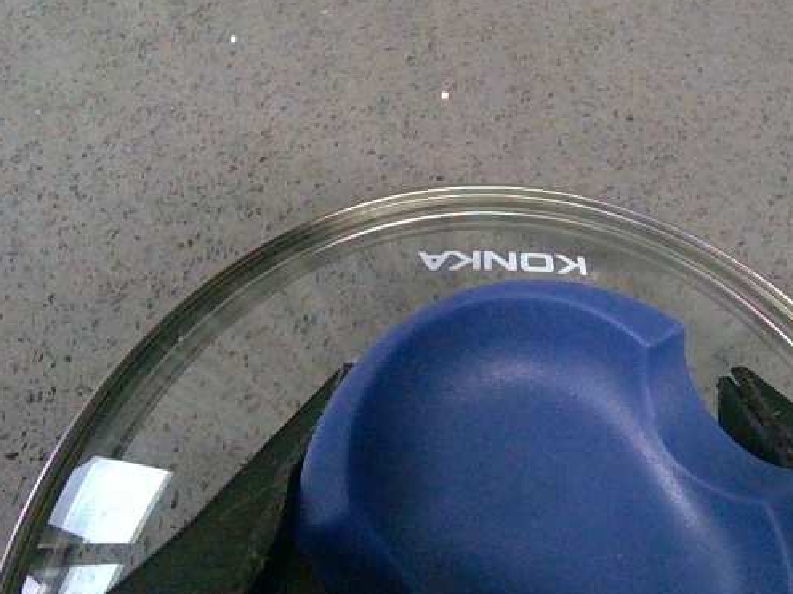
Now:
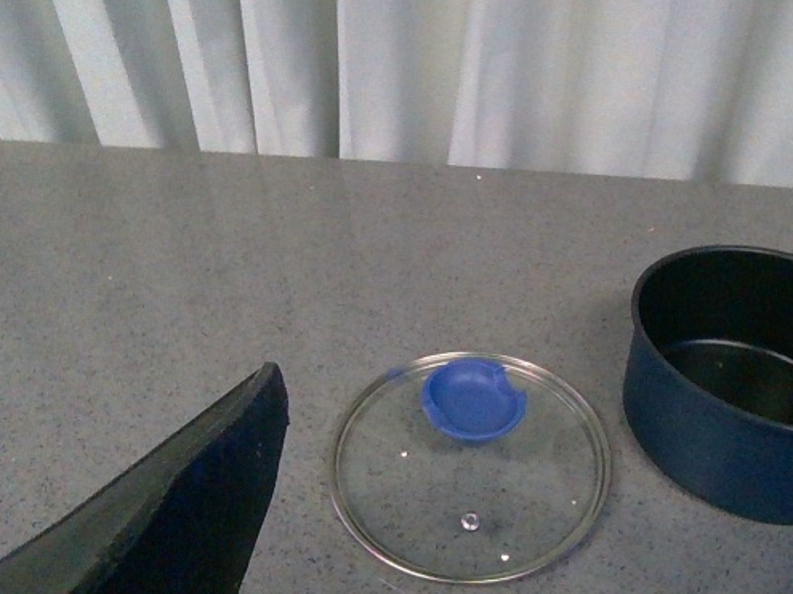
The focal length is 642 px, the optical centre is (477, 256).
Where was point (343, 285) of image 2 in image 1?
[390, 105]
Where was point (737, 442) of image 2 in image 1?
out of view
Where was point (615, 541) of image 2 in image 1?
out of view
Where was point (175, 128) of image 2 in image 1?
out of view
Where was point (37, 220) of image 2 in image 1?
out of view
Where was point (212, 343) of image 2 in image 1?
[83, 217]
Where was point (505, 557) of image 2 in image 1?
out of view
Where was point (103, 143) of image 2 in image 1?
out of view
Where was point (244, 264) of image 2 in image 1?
[201, 33]
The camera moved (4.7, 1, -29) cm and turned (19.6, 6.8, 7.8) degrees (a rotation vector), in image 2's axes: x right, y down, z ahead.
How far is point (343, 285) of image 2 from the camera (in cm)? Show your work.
In image 1: (390, 105)
Lens distortion: small
Corrected for the turn = (390, 105) rotated by (-19.6, -6.8, -7.8) degrees = (308, 345)
Shift in y = 345 - 285 = 60 px
Pixels from centre = 345 - 256 = 89 px
Depth = (focal length · move down - pixels from centre · move ahead) / shift = (642 · 1 - 89 · (-29)) / 60 = (642 - (-2581)) / 60 = 3223 / 60 = 53.7 cm
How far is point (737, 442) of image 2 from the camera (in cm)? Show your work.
In image 1: out of view, so can't triangulate
Estimated depth ≈ 32.2 cm
